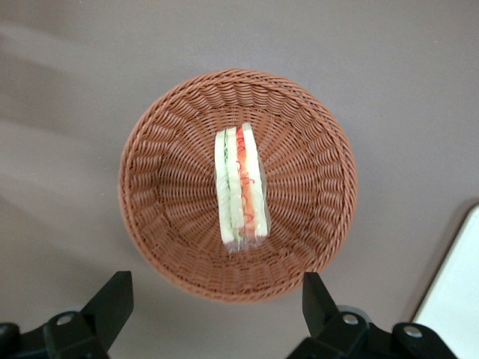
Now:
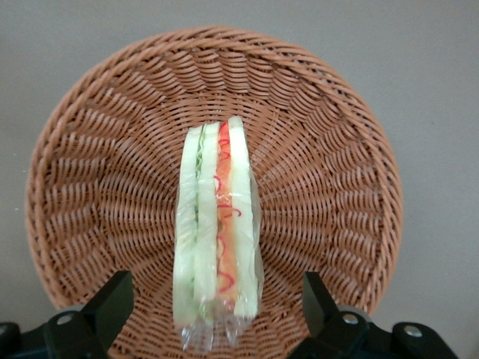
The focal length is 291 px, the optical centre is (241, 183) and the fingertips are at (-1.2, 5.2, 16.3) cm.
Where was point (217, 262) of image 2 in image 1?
[243, 208]
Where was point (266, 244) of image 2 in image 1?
[272, 205]
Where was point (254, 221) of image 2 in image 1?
[262, 185]
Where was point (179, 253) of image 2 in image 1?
[221, 205]
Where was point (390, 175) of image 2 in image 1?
[347, 153]
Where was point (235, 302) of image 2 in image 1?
[255, 228]
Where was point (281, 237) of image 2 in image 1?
[281, 200]
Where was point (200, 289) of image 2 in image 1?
[235, 222]
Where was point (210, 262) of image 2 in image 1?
[239, 208]
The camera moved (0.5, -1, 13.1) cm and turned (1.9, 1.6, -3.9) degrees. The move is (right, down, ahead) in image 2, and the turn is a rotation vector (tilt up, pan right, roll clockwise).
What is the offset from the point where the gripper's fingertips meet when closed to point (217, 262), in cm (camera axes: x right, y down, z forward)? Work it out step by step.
Same point in image 1: (243, 208)
Lens distortion: small
Without the rotation = (243, 208) rotated by (-1.9, -1.6, 3.9) degrees = (233, 218)
Parallax in y = 218 − 262 = -44 px
Pixels from centre = 218 − 183 = 35 px
Depth = (focal length × move down − pixels from centre × move ahead) ÷ parallax = (291 × (-1) − 35 × 13.1) ÷ (-44) = (-291 − 458.5) ÷ (-44) = -749.5 ÷ (-44) = 17.0 cm
Right of the camera = (x − centre x) × depth ÷ focal length = (217 − 241) × 17.0 ÷ 291 = -1.4 cm
Down from the camera = (y − centre y) × depth ÷ focal length = (262 − 183) × 17.0 ÷ 291 = 4.6 cm
Offset = (right, down, depth) − fingertips = (-1.4, 4.6, 17.0) − (-1.2, 5.2, 16.3) = (-0.2, -0.6, 0.7) cm
Between the fingers? maybe
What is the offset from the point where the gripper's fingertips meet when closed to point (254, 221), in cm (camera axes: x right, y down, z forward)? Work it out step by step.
Same point in image 1: (262, 185)
Lens distortion: small
Without the rotation = (262, 185) rotated by (-1.9, -1.6, 3.9) degrees = (253, 196)
Parallax in y = 196 − 221 = -25 px
Pixels from centre = 196 − 183 = 13 px
Depth = (focal length × move down − pixels from centre × move ahead) ÷ parallax = (291 × (-1) − 13 × 13.1) ÷ (-25) = (-291 − 170.3) ÷ (-25) = -461.3 ÷ (-25) = 18.5 cm
Right of the camera = (x − centre x) × depth ÷ focal length = (254 − 241) × 18.5 ÷ 291 = 0.8 cm
Down from the camera = (y − centre y) × depth ÷ focal length = (221 − 183) × 18.5 ÷ 291 = 2.4 cm
Offset = (right, down, depth) − fingertips = (0.8, 2.4, 18.5) − (-1.2, 5.2, 16.3) = (2.0, -2.8, 2.2) cm
Between the fingers? no
